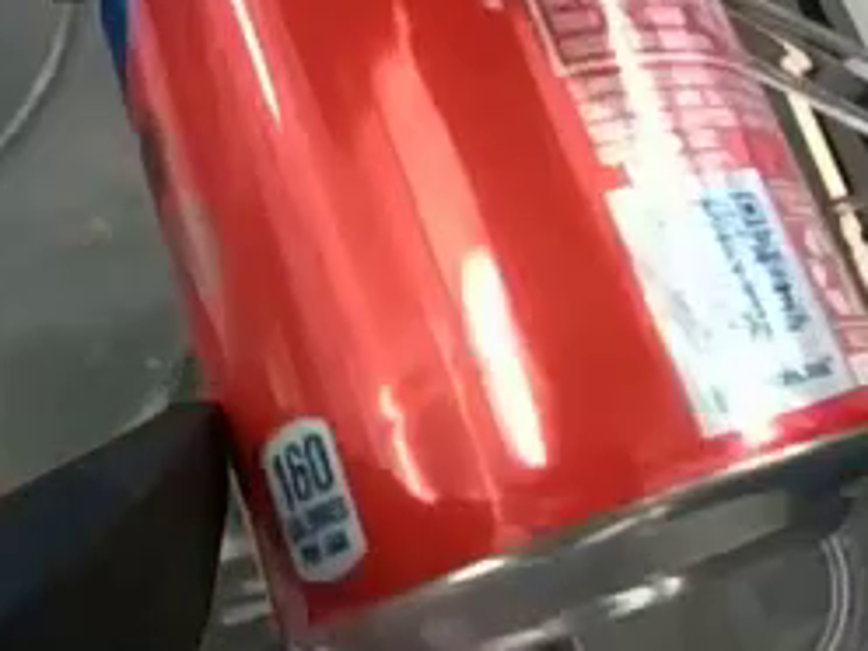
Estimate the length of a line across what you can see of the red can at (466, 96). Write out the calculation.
Physical size ≈ 5.5 cm
Edge pixels: (157, 191), (726, 17)
Size in the image = √((726 − 157)² + (191 − 17)²) = 595 px
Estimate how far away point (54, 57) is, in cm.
28.8
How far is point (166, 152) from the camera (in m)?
0.106
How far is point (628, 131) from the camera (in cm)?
9.2
